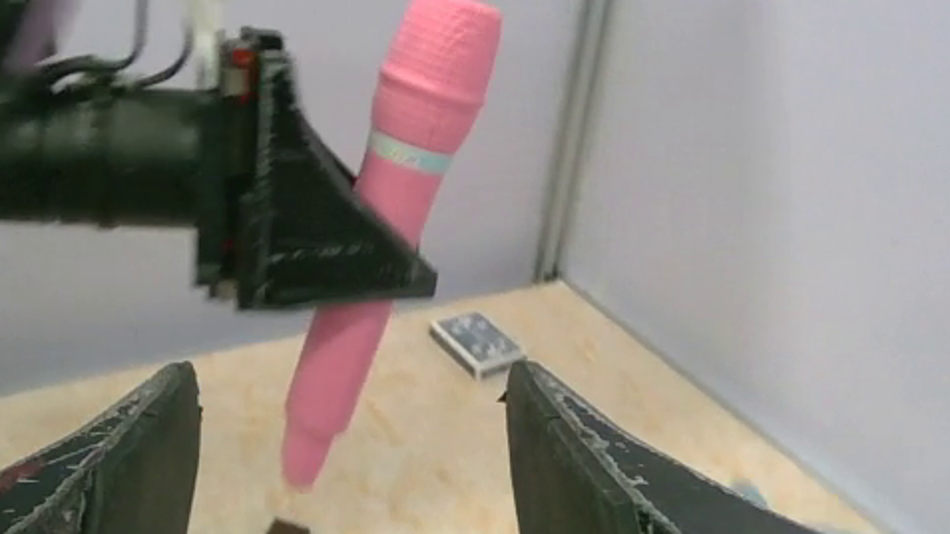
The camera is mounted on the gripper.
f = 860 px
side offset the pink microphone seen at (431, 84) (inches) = right by 1.0
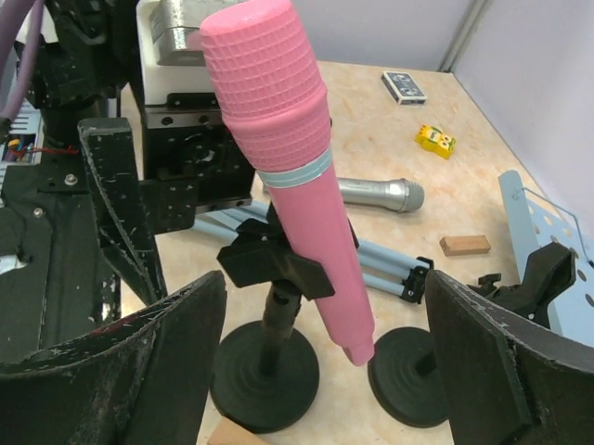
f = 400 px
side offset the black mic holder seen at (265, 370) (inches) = left by 2.5
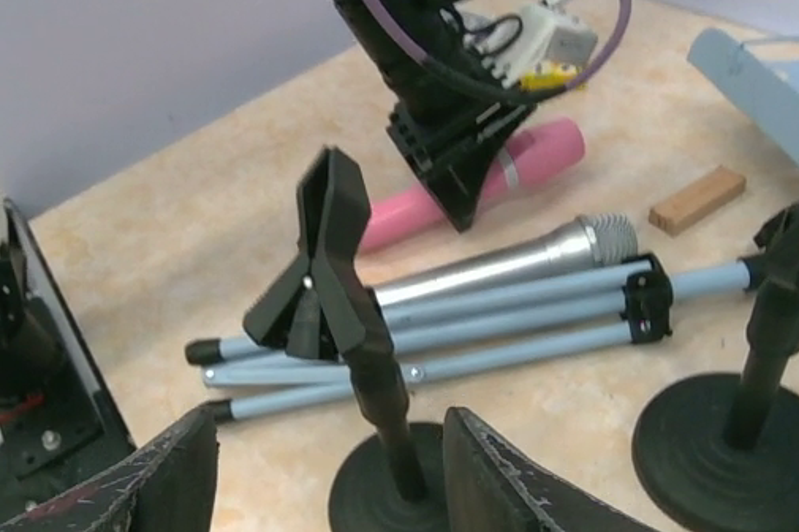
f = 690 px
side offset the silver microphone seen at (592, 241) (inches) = right by 6.9
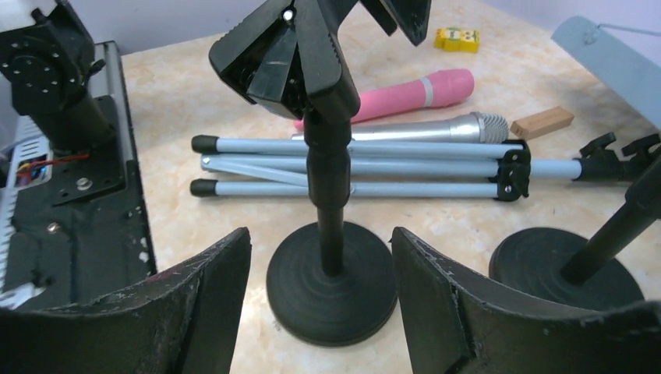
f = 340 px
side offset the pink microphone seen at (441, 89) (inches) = right by 5.7
